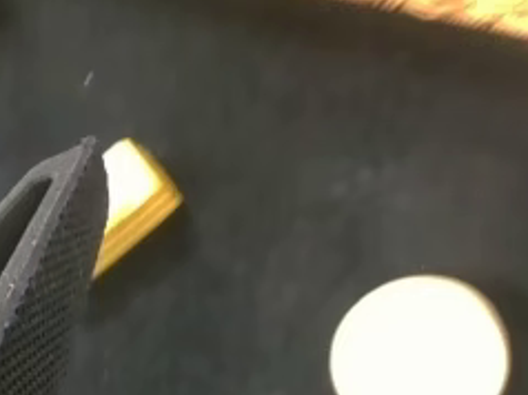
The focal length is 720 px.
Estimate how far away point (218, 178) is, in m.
0.31
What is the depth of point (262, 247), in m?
0.30
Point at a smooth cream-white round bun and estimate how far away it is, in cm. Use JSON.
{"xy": [418, 342], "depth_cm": 26.2}
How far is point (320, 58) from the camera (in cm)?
31.5
